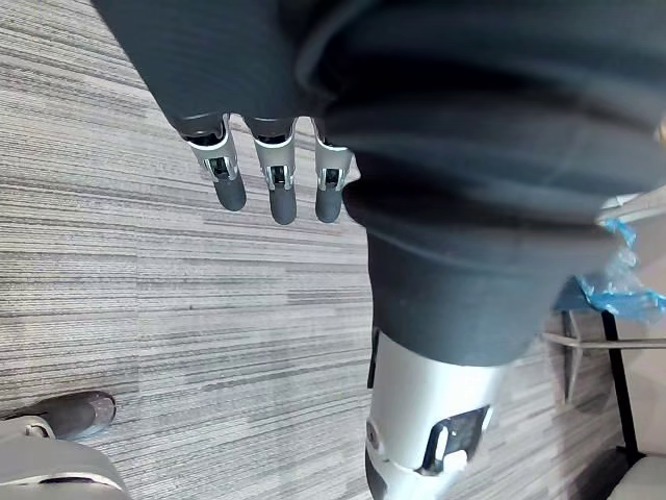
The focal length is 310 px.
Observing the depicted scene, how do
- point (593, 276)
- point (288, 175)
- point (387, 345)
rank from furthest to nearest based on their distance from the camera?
point (593, 276)
point (288, 175)
point (387, 345)

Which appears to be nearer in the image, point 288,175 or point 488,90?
point 488,90

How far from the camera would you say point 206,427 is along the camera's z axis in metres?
0.572

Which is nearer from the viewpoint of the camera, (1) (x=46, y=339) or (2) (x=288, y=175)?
(2) (x=288, y=175)

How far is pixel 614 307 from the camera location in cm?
93.8

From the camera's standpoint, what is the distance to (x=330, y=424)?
71.1 cm

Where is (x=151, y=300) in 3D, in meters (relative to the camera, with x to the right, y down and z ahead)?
(-0.332, 0.072, 0.554)

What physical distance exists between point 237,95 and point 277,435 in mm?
700

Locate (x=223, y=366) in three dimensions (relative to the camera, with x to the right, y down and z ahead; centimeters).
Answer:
(-22.5, 20.4, 60.3)

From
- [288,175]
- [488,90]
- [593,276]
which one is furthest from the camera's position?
[593,276]

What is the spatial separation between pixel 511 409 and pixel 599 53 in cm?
132.5

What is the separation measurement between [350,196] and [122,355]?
0.600 m

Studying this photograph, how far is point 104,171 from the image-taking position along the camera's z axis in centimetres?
54.1

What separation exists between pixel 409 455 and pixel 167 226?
61.1 cm

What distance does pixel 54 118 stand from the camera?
51.1cm

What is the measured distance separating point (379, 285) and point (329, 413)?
72.4 cm

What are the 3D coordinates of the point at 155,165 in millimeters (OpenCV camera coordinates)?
(-343, -173, 587)

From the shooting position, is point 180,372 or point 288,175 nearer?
point 288,175

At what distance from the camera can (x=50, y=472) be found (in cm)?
21.4

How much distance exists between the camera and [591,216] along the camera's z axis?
56 mm

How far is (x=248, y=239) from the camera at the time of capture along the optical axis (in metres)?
0.669

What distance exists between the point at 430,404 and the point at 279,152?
0.390 ft

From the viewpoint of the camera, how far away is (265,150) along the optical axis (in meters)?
0.143
